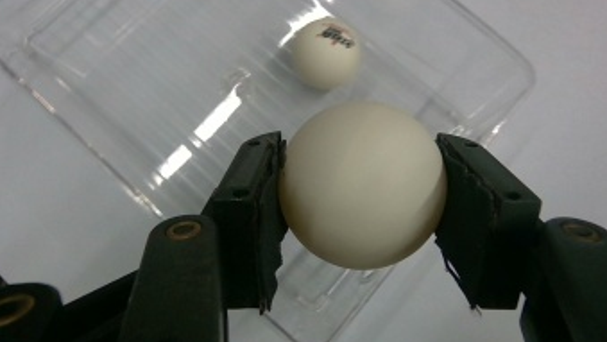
How wide is the plain white ball @ (326, 45) where the fingers would close on it, in cm? Reply in plain English. -> My estimate is 3.6 centimeters.
